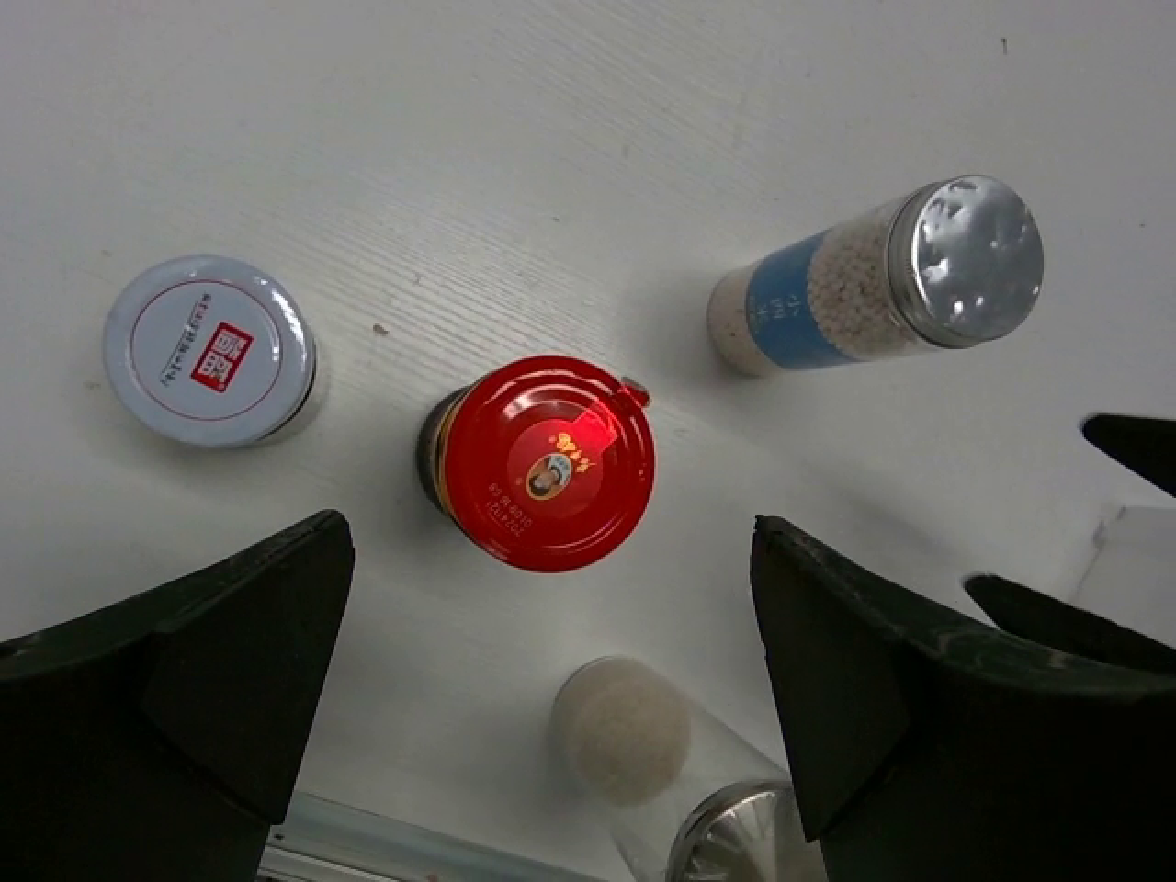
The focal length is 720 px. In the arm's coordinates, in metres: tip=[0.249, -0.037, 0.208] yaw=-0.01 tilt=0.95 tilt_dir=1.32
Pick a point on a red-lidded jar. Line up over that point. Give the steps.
Red-lidded jar: at (537, 454)
Going straight down, the gripper lands at: (487, 511)
Gap right in the image ≈ 0.015 m
Gap up in the image ≈ 0.016 m
Image right, in the arm's axes = (cos(yaw), sin(yaw)) = (cos(-0.01), sin(-0.01)) = (1.000, -0.010)
Image up, in the arm's axes = (-sin(yaw), cos(yaw)) = (0.010, 1.000)
Move = gap right × image right + gap up × image up = 0.015 × (1.000, -0.010) + 0.016 × (0.010, 1.000) = (0.015, 0.016) m
New position = tip + move = (0.249, -0.037) + (0.015, 0.016) = (0.264, -0.021) m
Length of the move = √(0.015² + 0.016²) = 0.022 m
Lined up before moving (within 0.02 m)? 0.022 ≥ 0.02, so no
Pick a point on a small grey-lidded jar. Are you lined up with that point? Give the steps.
Small grey-lidded jar: at (938, 271)
Going straight down, the gripper lands at: (487, 511)
Gap right in the image ≈ 0.145 m
Gap up in the image ≈ 0.077 m
Image right, in the arm's axes = (cos(yaw), sin(yaw)) = (cos(-0.01), sin(-0.01)) = (1.000, -0.010)
Image up, in the arm's axes = (-sin(yaw), cos(yaw)) = (0.010, 1.000)
Move = gap right × image right + gap up × image up = 0.145 × (1.000, -0.010) + 0.077 × (0.010, 1.000) = (0.146, 0.076) m
New position = tip + move = (0.249, -0.037) + (0.146, 0.076) = (0.395, 0.039) m
Length of the move = √(0.146² + 0.076²) = 0.165 m
Lined up (within 0.02 m)? 0.165 ≥ 0.02, so no
